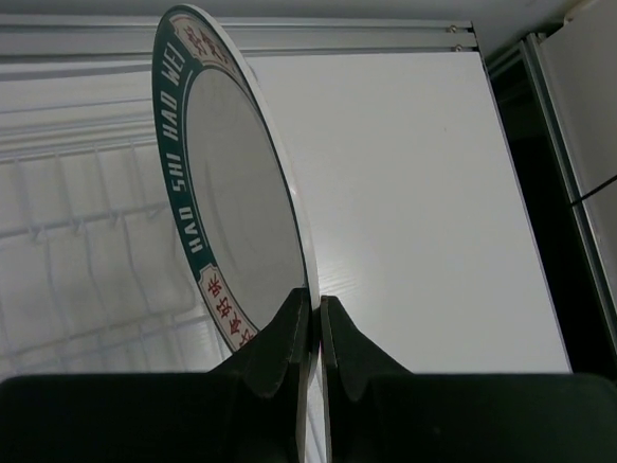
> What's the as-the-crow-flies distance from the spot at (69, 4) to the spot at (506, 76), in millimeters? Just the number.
708
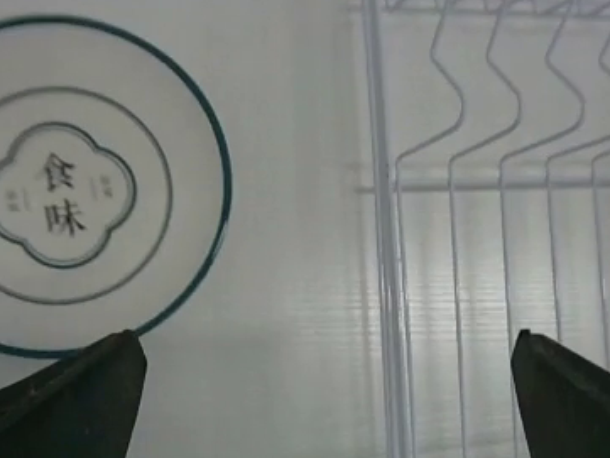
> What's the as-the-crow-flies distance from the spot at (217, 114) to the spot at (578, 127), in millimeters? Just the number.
224
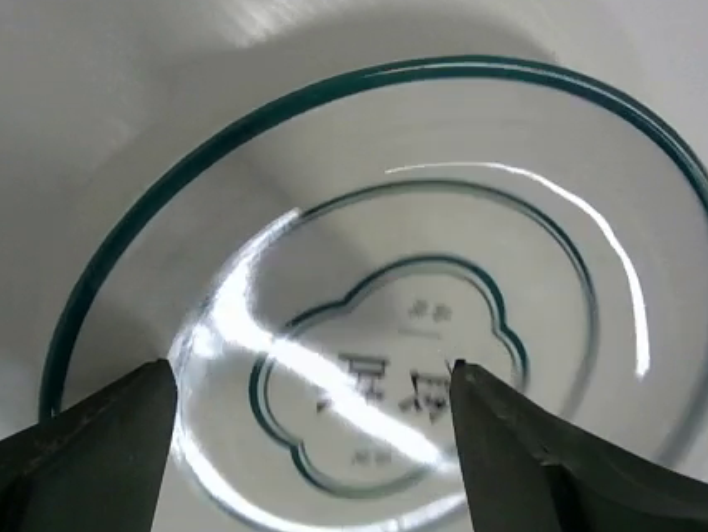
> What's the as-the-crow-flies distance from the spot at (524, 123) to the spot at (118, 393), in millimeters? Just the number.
111
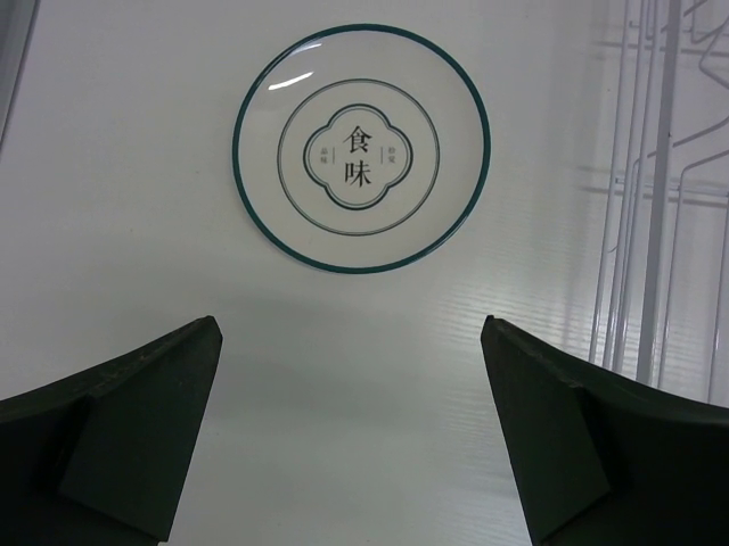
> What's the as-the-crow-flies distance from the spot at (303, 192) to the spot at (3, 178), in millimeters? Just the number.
238
